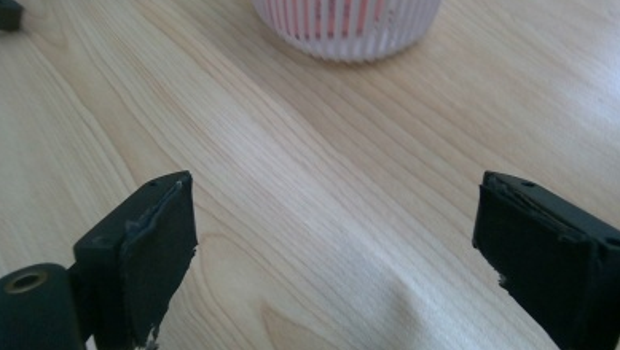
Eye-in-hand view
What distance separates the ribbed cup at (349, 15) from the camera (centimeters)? 17.0 cm.
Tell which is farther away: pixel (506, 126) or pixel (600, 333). Pixel (506, 126).
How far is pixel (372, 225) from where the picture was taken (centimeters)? 15.7 cm.
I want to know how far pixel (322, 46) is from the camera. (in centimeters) 19.2 cm.
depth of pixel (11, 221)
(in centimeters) 16.1 cm.
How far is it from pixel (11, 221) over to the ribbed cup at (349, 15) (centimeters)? 19.0 cm.
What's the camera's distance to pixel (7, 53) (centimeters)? 21.9 cm.
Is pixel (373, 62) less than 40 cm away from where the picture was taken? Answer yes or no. Yes.
